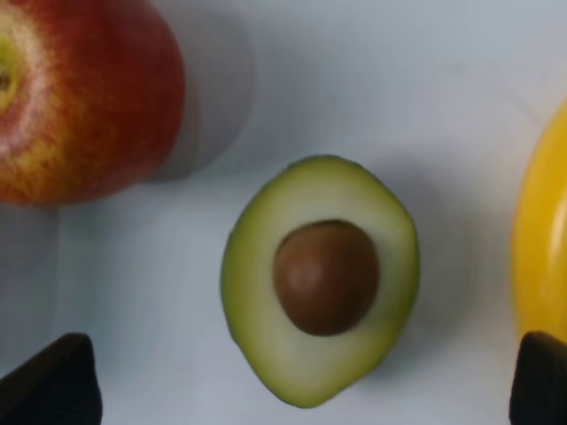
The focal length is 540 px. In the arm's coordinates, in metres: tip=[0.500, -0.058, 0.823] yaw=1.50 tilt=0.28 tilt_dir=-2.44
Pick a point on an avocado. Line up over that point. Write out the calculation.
Avocado: pixel (323, 283)
Spot straight below the gripper: (318, 285)
Gap right in the image ≈ 0.001 m
Gap up in the image ≈ 0.000 m
Image right, in the arm's axes = (cos(yaw), sin(yaw)) = (cos(1.50), sin(1.50)) = (0.071, 0.997)
Image up, in the arm's axes = (-sin(yaw), cos(yaw)) = (-0.997, 0.071)
Move = gap right × image right + gap up × image up = 0.001 × (0.071, 0.997) + 0.000 × (-0.997, 0.071) = (0.000, 0.001) m
Goal = tip + move = (0.500, -0.058) + (0.000, 0.001) = (0.500, -0.057) m
Length of the move = √(0.000² + 0.001²) = 0.001 m
Lined up before moving (within 0.02 m)? 0.001 < 0.02, so yes
